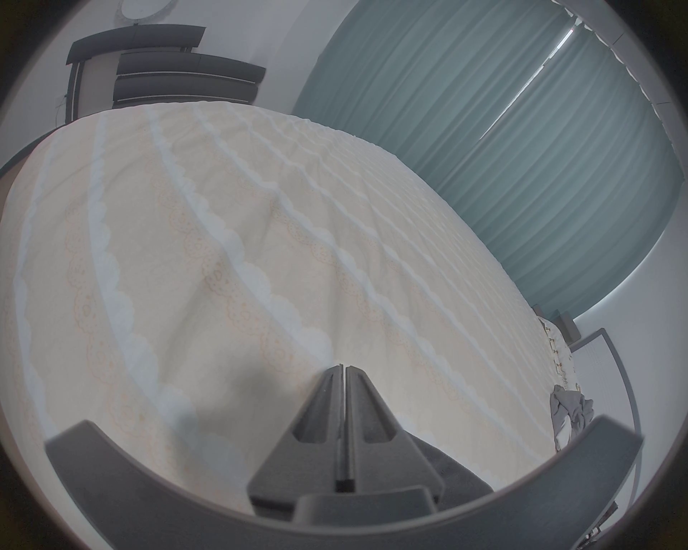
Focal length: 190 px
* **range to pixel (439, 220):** 0.496 metres
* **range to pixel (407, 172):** 0.784 metres
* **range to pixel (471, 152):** 1.021 metres
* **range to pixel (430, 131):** 1.107 metres
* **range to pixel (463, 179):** 1.135 metres
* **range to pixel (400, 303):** 0.176 metres
